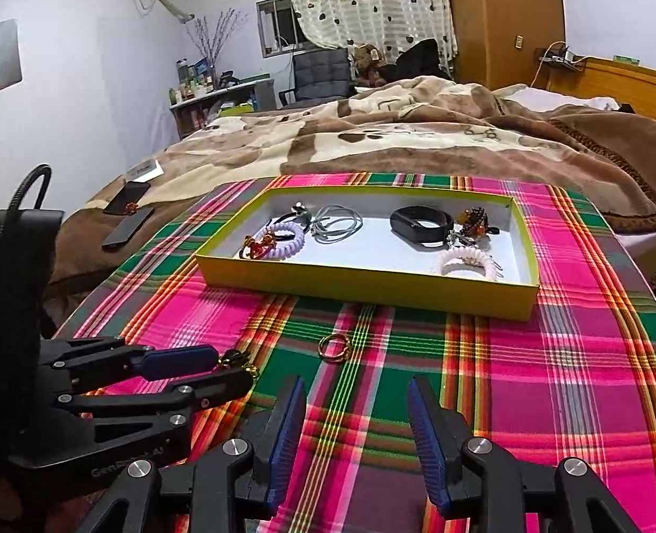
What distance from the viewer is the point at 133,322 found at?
0.269 meters

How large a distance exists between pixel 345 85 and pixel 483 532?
261.7cm

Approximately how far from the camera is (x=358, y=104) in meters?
1.250

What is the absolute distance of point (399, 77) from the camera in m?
2.092

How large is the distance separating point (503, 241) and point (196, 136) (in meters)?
1.326

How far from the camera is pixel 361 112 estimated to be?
1.217m

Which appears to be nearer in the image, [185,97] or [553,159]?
[553,159]

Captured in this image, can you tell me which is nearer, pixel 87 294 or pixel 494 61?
pixel 87 294

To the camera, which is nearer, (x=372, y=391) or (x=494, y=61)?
(x=372, y=391)

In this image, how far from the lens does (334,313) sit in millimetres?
240

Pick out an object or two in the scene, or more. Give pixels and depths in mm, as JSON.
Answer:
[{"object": "tray", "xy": [357, 291], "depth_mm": 239}, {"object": "phone", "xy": [128, 195], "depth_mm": 766}]

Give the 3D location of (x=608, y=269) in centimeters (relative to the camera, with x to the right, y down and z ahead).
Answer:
(26.7, -0.6, 23.0)

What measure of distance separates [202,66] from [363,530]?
10.088 feet

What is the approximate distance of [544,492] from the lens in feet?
0.171

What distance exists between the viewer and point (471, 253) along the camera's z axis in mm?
255

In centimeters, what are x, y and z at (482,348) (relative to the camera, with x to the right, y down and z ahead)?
(10.0, 5.2, 19.1)

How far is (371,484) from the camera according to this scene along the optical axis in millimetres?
134

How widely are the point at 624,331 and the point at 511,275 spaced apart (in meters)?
0.111
